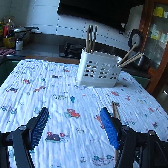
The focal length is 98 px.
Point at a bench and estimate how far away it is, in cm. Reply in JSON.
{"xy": [58, 92], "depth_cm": 34.1}
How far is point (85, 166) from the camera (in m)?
0.15
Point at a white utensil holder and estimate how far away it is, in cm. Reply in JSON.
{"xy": [98, 70], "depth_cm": 38.0}
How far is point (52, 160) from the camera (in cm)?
14.8
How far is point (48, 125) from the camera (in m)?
0.22
